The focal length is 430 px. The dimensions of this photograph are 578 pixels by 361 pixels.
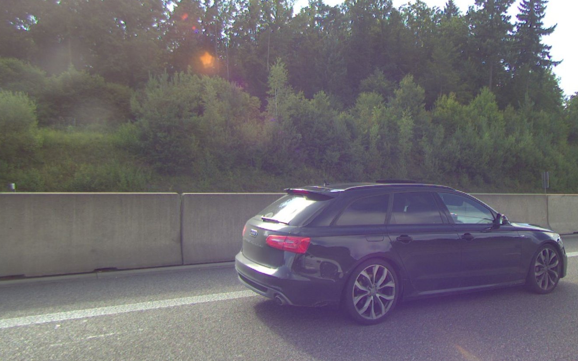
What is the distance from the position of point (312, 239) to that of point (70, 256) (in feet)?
14.2

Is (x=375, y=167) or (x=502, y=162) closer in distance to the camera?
(x=375, y=167)

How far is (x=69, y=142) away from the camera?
28.7 m

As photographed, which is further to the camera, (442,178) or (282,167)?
(442,178)

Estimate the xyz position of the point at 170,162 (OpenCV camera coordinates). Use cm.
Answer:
(-763, -111, 2866)

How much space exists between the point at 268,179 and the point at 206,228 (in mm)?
23364

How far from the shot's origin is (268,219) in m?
4.46

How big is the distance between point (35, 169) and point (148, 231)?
855 inches

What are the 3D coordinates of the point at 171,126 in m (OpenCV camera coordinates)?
(-7.44, -3.34, 28.17)

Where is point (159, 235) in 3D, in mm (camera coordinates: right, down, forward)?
(-2144, 881, 7361)

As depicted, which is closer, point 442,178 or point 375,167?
point 375,167

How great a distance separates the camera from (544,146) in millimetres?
47160

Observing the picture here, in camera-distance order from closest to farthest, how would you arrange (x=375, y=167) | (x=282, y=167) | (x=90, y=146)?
(x=90, y=146) → (x=282, y=167) → (x=375, y=167)

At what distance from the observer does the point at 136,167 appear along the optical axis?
2819cm

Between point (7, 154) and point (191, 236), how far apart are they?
22.9 m

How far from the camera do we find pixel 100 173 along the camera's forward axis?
86.0 feet

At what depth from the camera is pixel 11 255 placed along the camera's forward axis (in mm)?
6477

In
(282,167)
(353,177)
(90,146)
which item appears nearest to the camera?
(90,146)

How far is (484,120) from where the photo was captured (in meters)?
49.7

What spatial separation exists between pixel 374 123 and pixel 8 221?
108ft

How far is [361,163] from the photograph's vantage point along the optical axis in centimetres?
3639

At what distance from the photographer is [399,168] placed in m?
36.4

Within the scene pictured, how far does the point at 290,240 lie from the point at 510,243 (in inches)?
123
